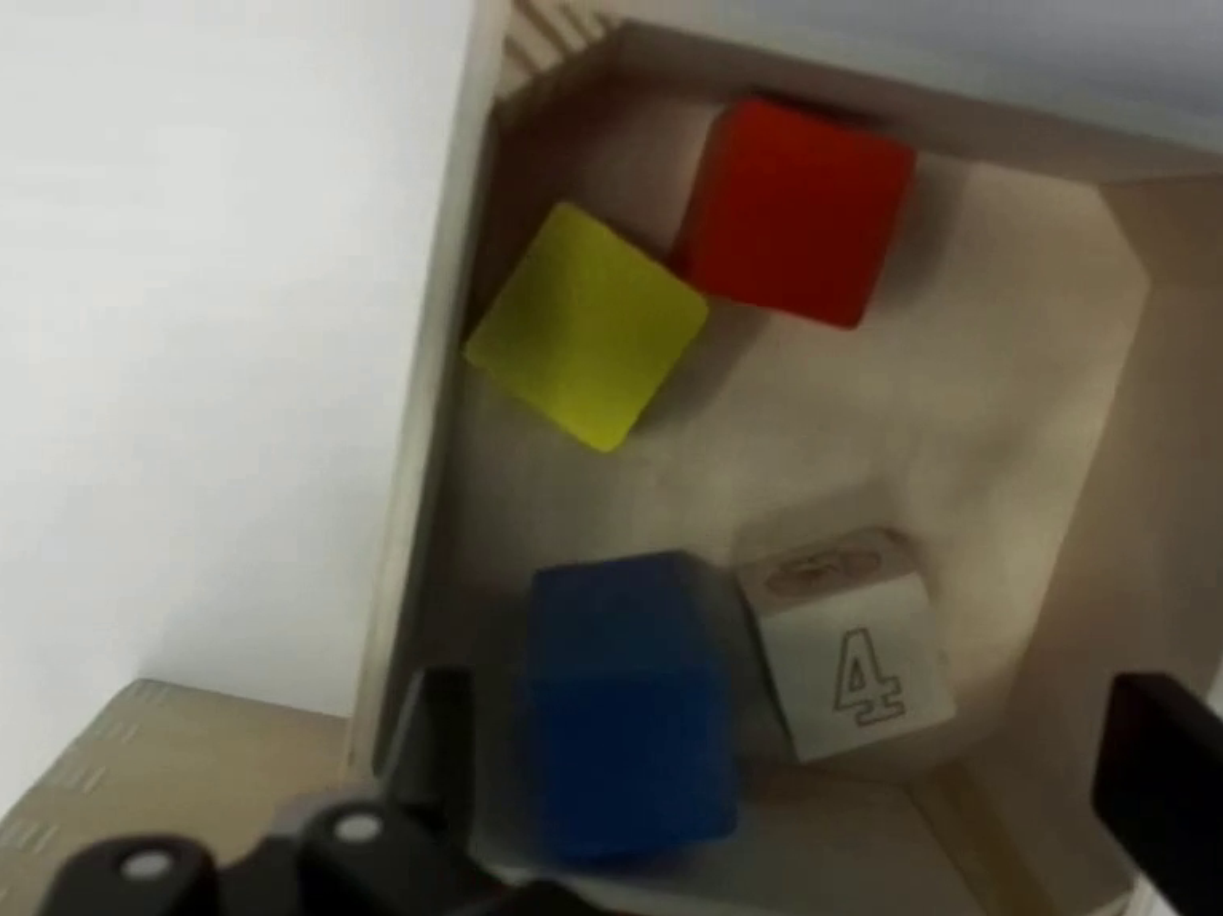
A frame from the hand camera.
Depth estimate for the tray, please. In centimetres, please. 19.6 cm
How much jaw opening does the blue block require? In centimetres, please. 3.5 cm
how far the tray at (1190, 463) from the blue block at (634, 718)
In centimetres, please. 10.4 cm
I want to know how far the blue block is from the camera. In centimetres, please. 18.2 cm
